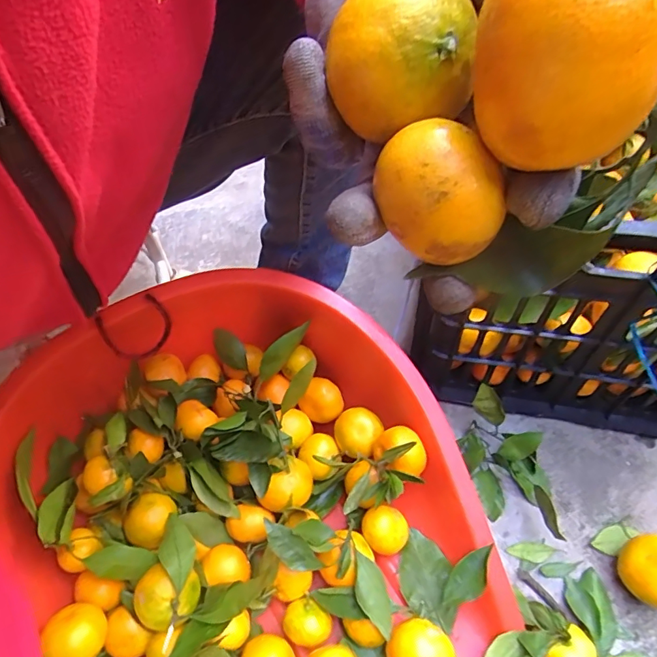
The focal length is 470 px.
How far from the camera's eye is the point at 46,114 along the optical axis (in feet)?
0.531

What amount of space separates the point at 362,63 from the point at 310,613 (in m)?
0.458

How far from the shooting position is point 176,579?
41.5 centimetres

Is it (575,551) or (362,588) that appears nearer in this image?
(362,588)

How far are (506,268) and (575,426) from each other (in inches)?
19.75

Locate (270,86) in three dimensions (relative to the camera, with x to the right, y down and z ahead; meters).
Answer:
(-0.043, -0.177, 0.356)

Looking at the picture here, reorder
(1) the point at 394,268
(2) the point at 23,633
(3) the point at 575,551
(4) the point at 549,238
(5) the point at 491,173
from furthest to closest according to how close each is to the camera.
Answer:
1. (1) the point at 394,268
2. (3) the point at 575,551
3. (2) the point at 23,633
4. (4) the point at 549,238
5. (5) the point at 491,173

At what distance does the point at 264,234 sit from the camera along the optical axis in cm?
53.0

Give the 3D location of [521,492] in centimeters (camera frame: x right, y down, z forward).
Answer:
(21.9, 18.9, 55.3)

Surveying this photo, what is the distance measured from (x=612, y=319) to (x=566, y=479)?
20.2 cm

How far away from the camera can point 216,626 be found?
408mm

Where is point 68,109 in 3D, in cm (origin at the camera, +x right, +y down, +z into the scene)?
(-9.4, -7.9, 16.8)

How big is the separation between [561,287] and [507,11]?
0.359 m

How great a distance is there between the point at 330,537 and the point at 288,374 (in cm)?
19.7

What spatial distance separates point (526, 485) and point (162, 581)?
15.68 inches

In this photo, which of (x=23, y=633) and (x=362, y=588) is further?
(x=362, y=588)

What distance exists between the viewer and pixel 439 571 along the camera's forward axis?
487mm

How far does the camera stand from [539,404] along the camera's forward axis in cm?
60.9

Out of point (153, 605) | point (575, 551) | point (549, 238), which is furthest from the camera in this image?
point (575, 551)

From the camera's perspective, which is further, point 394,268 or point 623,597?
point 394,268

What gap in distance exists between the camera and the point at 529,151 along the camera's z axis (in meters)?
0.144

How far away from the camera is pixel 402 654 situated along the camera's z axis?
0.415m

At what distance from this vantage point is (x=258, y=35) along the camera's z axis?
34.9 centimetres
